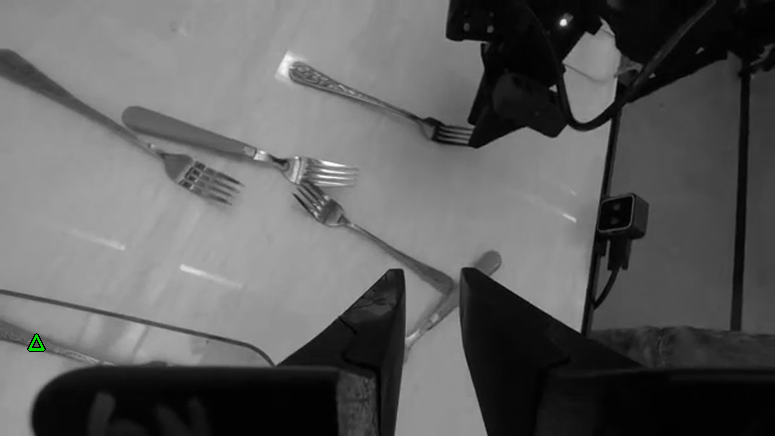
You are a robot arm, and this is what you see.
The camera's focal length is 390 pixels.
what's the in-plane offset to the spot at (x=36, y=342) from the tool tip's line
25.1 cm to the left / 11.2 cm down

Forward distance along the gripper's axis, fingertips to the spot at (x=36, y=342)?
12.2 cm

